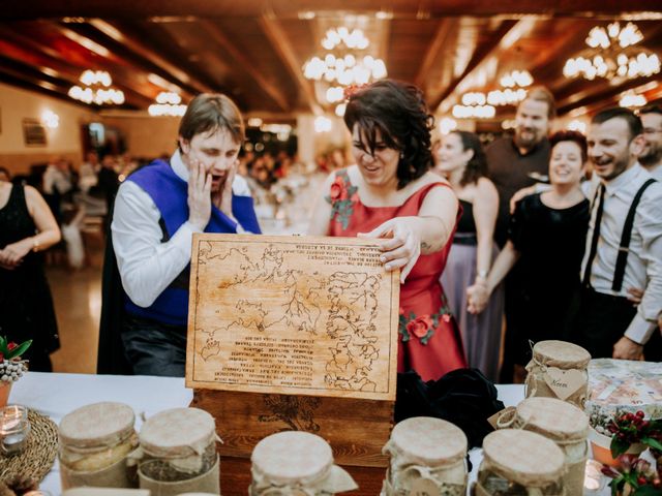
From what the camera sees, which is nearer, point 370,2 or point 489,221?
point 489,221

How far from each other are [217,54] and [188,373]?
9605 millimetres

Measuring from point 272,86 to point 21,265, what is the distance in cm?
1199

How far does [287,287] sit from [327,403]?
25 centimetres

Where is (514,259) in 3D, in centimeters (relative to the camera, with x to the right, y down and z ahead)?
(112, 7, 293)

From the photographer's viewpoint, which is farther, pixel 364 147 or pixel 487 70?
pixel 487 70

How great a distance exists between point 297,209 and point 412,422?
457 cm

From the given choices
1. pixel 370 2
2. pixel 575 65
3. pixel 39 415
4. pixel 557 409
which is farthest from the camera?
pixel 575 65

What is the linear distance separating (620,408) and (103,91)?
33.9 feet

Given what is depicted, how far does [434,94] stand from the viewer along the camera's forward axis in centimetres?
1447

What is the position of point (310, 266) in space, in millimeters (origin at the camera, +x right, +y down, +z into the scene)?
(-41, 37, 989)

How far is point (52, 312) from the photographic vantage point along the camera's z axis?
2760 mm

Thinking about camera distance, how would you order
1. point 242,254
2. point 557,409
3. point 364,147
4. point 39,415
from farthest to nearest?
1. point 364,147
2. point 39,415
3. point 242,254
4. point 557,409

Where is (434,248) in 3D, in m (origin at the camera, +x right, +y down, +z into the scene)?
(0.31, 0.00, 1.42)

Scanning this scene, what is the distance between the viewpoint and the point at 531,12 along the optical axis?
4617 mm

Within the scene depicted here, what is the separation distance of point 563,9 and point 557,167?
2.92m

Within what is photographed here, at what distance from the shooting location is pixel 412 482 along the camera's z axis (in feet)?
2.33

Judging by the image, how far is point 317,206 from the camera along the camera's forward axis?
1.83 meters

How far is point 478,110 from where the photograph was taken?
1199 centimetres

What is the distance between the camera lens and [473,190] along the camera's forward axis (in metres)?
3.14

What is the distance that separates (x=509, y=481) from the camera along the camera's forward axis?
2.24 feet

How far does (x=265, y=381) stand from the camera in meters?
0.96

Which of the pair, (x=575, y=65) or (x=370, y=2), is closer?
(x=370, y=2)
